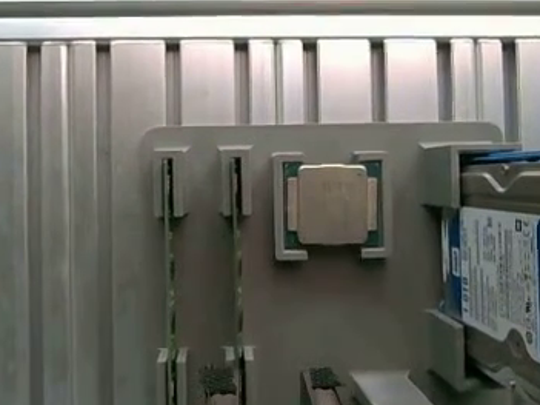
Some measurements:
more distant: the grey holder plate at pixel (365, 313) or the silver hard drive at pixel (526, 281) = grey holder plate
